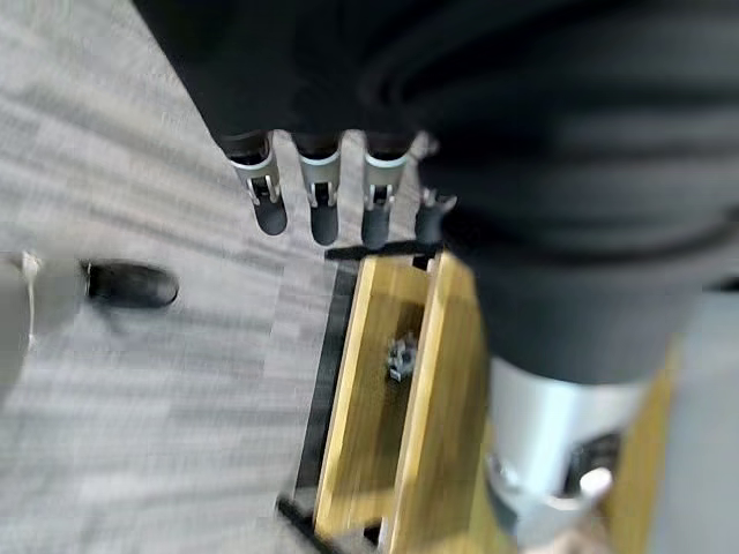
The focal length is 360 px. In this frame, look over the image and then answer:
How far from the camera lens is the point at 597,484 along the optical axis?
0.397ft

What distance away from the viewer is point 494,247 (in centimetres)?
7.2

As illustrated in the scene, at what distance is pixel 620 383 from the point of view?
92mm

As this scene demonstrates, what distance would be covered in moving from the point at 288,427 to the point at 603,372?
0.76 metres

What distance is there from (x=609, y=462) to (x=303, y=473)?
784 millimetres

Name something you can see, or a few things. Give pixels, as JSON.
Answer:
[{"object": "lowest shelf", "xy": [382, 391]}]

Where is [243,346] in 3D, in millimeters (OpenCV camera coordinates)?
(-258, 91, 687)

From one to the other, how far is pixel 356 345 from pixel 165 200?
0.42 meters

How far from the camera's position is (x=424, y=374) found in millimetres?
580

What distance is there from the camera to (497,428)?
9.3cm

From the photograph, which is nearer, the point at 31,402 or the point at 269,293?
the point at 31,402

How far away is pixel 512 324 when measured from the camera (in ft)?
0.30

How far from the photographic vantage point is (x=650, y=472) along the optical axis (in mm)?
511

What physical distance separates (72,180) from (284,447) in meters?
0.59

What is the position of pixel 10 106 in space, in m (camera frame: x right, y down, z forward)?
(-0.484, -0.254, 0.462)

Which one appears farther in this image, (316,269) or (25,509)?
(316,269)

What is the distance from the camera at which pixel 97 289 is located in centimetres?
51.9

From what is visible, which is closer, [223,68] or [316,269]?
[223,68]
